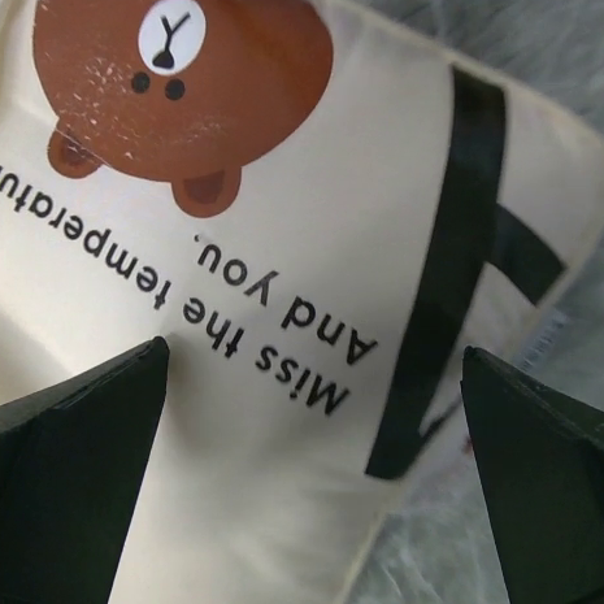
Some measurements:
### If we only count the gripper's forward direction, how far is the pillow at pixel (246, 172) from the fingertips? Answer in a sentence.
The approach-axis offset between the TCP and the pillow at pixel (246, 172) is 4 cm.

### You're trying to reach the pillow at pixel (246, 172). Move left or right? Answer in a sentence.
Compared with the jaws, the pillow at pixel (246, 172) is off to the left.

